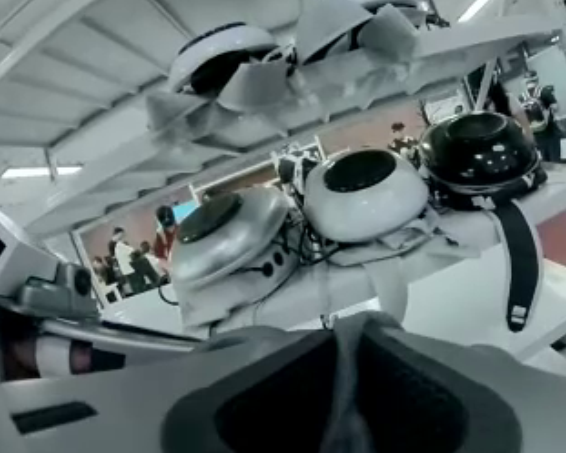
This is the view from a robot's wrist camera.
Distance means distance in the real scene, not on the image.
The spot at (250, 33) and the spot at (110, 111) sit about 96 centimetres from each other.
Between the spot at (352, 382) and the spot at (101, 86), the distance is 127 centimetres.
The distance of the spot at (281, 133) from the spot at (128, 4) is about 64 centimetres.
The distance between the lens and the spot at (101, 86) is 94 centimetres.
The distance between the lens and the spot at (128, 4) is 58 centimetres.
From the viewpoint of this photo, the spot at (119, 313) is 106 centimetres away.
The camera sees the spot at (110, 111) at a depth of 113 centimetres.
